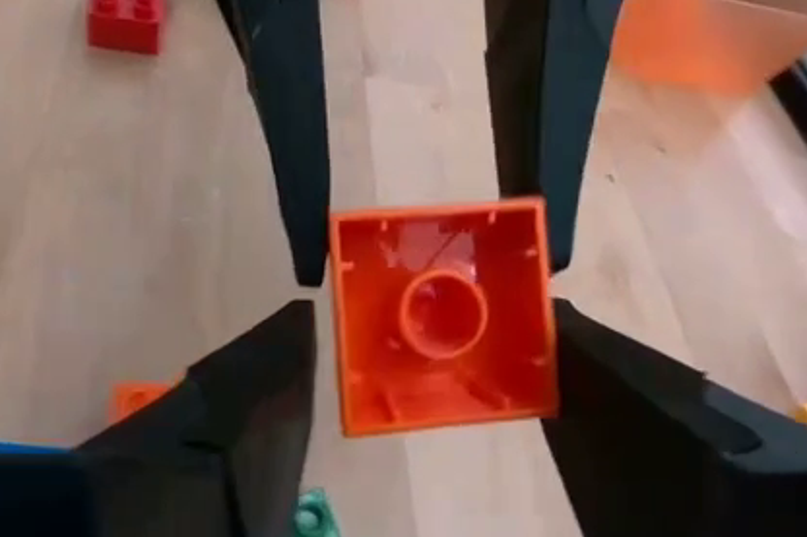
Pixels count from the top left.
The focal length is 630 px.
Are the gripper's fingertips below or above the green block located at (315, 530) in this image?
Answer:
above
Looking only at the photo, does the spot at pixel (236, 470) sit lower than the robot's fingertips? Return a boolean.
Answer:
true
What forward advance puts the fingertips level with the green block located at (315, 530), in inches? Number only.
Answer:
1.6
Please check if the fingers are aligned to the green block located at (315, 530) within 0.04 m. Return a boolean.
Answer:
false
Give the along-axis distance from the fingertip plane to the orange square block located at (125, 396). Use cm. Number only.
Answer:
5.8
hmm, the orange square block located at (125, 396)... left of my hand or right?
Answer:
left
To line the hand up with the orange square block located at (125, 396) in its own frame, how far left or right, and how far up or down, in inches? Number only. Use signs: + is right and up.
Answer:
(-3.1, -2.3)
